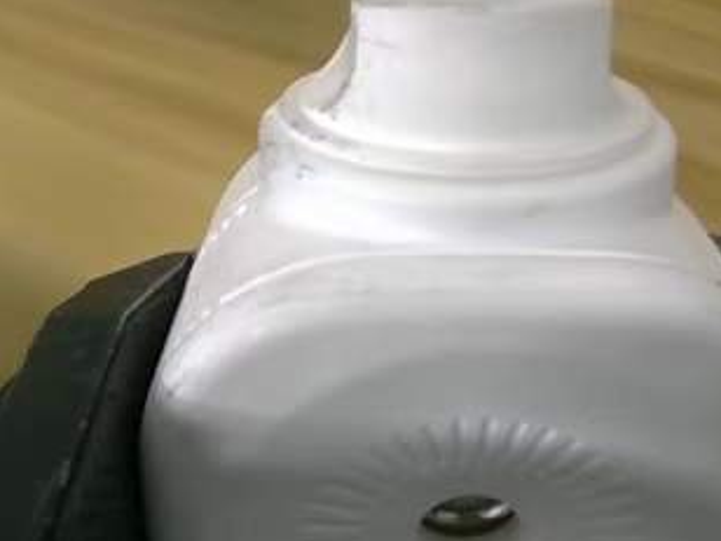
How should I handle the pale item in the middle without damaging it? Hold it gently by its broad sides, since its smooth casing looks like it could scuff.
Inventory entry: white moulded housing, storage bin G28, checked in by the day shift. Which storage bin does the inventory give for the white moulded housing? The inventory lists it in storage bin G28.
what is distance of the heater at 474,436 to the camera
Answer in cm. 7.1 centimeters
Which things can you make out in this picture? A white plastic object, dark gripper parts, a tan surface
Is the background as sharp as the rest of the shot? No, the background is blurred and streaky, while the object in front is somewhat clearer.
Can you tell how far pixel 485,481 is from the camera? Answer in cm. 7.4 centimeters
